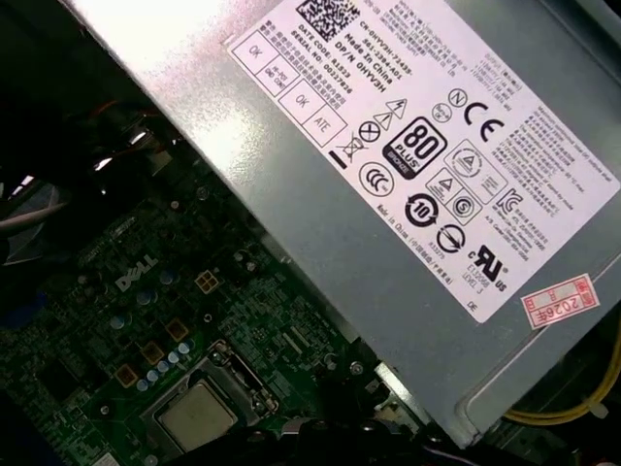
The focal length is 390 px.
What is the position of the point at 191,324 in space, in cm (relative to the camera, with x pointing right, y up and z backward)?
(-6.7, -4.9, -21.5)

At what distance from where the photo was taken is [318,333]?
0.217m

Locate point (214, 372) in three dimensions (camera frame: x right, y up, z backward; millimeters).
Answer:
(-53, -74, -211)

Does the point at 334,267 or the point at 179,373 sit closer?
the point at 334,267

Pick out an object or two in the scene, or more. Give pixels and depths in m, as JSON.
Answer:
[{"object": "cpu", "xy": [197, 416], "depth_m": 0.206}, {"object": "grey power supply", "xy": [408, 147], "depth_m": 0.080}]

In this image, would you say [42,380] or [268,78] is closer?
[268,78]

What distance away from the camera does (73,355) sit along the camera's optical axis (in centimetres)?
21.3

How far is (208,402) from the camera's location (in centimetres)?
20.7

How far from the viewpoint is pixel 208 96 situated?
3.16 inches

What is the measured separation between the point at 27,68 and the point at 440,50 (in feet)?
0.411

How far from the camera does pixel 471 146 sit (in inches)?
3.16

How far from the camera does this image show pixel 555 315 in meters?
0.078

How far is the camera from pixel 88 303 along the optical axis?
21.5 centimetres

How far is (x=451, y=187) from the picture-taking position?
0.079 meters

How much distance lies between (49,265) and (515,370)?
0.589ft

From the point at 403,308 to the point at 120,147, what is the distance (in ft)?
0.534

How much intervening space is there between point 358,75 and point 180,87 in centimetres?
3.8

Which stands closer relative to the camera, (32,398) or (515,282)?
(515,282)
